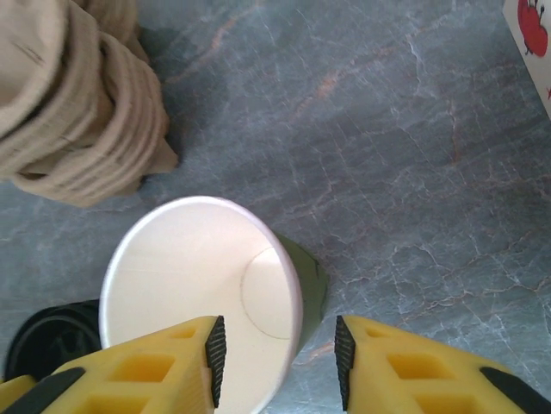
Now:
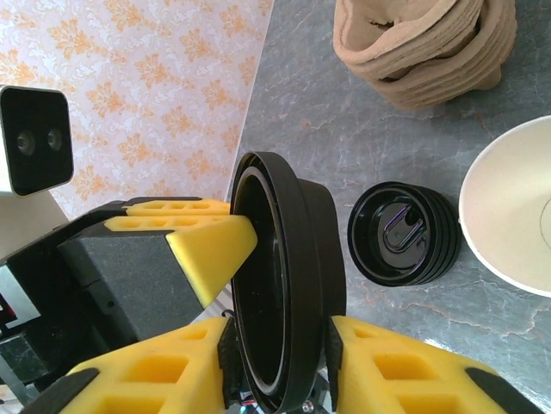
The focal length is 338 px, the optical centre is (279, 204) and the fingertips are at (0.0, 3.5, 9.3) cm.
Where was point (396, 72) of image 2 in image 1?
[27, 167]
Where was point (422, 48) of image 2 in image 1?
[38, 138]
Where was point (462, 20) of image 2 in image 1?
[71, 105]
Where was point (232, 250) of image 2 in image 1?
out of view
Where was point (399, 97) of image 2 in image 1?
[54, 194]
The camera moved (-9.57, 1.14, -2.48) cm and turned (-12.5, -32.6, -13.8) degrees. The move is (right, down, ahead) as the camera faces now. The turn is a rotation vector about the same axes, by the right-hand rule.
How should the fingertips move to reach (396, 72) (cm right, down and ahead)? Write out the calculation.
Same point in image 1: (27, 167)
Lens distortion: small
With the camera's turn undone = (27, 167) rotated by (12.5, 32.6, 13.8) degrees = (269, 73)
Parallax in x = 269 − 396 = -127 px
Pixels from centre = 269 − 279 = -10 px
Depth = (focal length × move right − pixels from centre × move ahead) ÷ parallax = (338 × (-9.57) − (-10) × (-2.48)) ÷ (-127) = (-3234.66 − 24.8) ÷ (-127) = -3259.46 ÷ (-127) = 25.7 cm
Right of the camera ≈ 9.0 cm
Down from the camera ≈ -10.1 cm
Offset = (right, down, depth) − fingertips = (9.0, -10.1, 25.7) − (0.0, 3.5, 9.3) = (9.0, -13.6, 16.4) cm
Would closing now pinch that exact spot? no
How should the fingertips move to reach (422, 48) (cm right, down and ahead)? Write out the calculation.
Same point in image 1: (38, 138)
Lens distortion: small
With the camera's turn undone = (38, 138) rotated by (12.5, 32.6, 13.8) degrees = (280, 47)
Parallax in x = 280 − 422 = -142 px
Pixels from centre = 280 − 279 = 1 px
Depth = (focal length × move right − pixels from centre × move ahead) ÷ parallax = (338 × (-9.57) − 1 × (-2.48)) ÷ (-142) = (-3234.66 − (-2.48)) ÷ (-142) = -3232.18 ÷ (-142) = 22.8 cm
Right of the camera ≈ 9.7 cm
Down from the camera ≈ -10.6 cm
Offset = (right, down, depth) − fingertips = (9.7, -10.6, 22.8) − (0.0, 3.5, 9.3) = (9.7, -14.1, 13.5) cm
Would closing now pinch that exact spot? no
